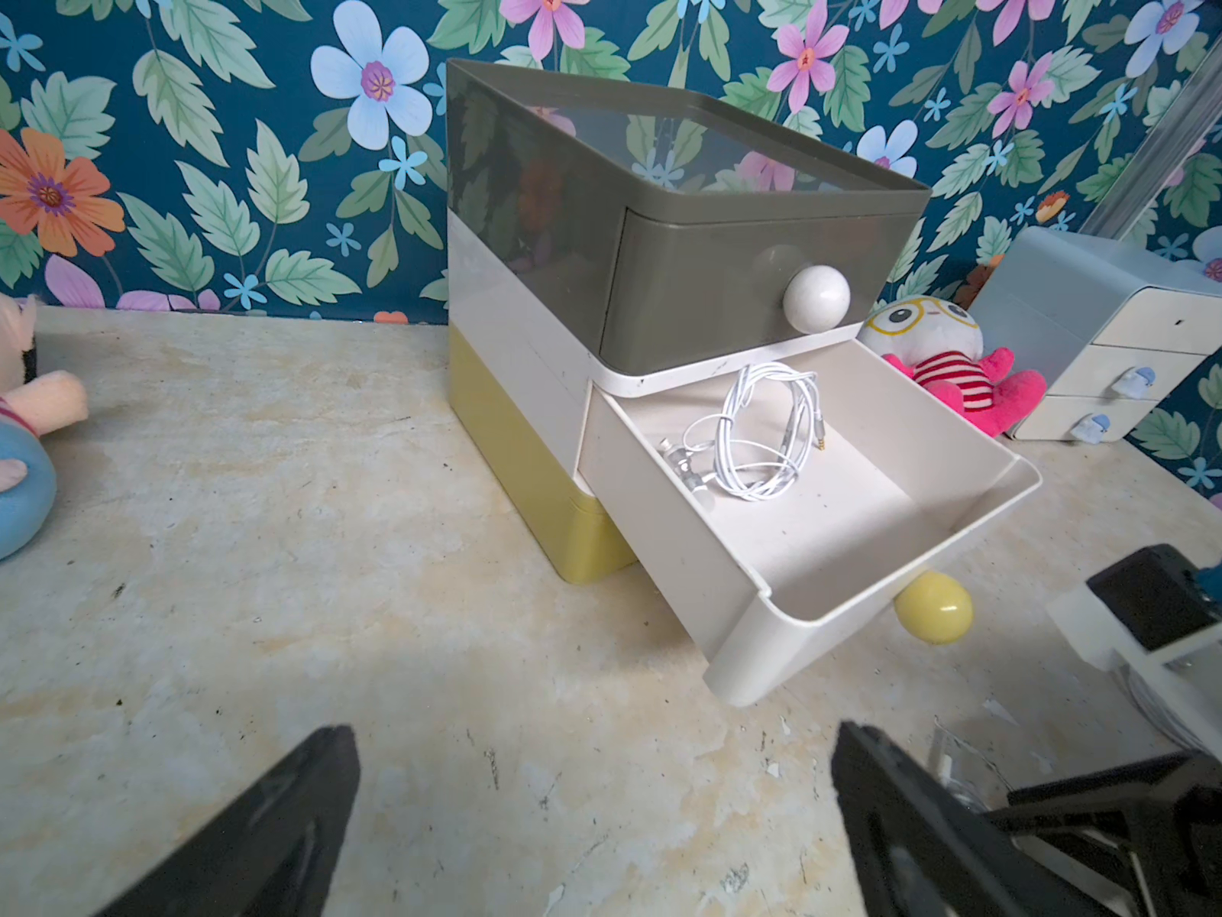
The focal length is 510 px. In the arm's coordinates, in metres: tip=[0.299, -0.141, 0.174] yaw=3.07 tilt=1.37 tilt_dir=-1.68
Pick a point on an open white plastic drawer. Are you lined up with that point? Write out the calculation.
Open white plastic drawer: at (848, 515)
Spot straight below the gripper: below the image
Gap right in the image ~ 0.144 m
Gap up in the image ~ 0.153 m
Image right, in the arm's axes = (cos(yaw), sin(yaw)) = (cos(3.07), sin(3.07)) = (-0.997, 0.072)
Image up, in the arm's axes = (-sin(yaw), cos(yaw)) = (-0.072, -0.997)
Move = gap right * image right + gap up * image up = 0.144 * (-0.997, 0.072) + 0.153 * (-0.072, -0.997) = (-0.155, -0.142) m
New position = tip + move = (0.299, -0.141) + (-0.155, -0.142) = (0.144, -0.283) m
Length of the move = sqrt((-0.155)**2 + (-0.142)**2) = 0.210 m
Lined up (within 0.02 m)? 0.210 >= 0.02, so no
